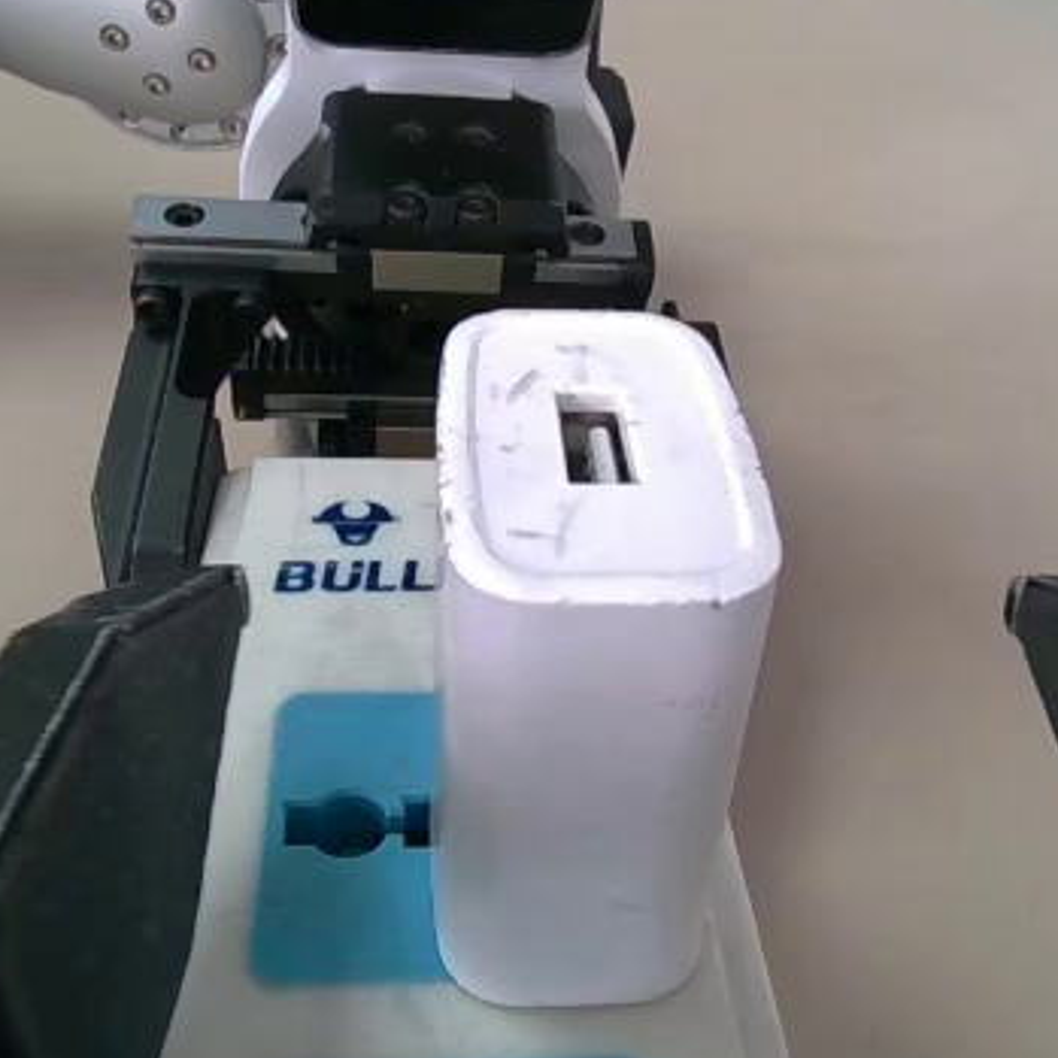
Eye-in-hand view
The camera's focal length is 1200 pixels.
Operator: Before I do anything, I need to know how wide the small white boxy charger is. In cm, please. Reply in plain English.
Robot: The small white boxy charger: about 2.4 cm.
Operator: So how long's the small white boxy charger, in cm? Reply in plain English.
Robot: That's around 6.2 cm.
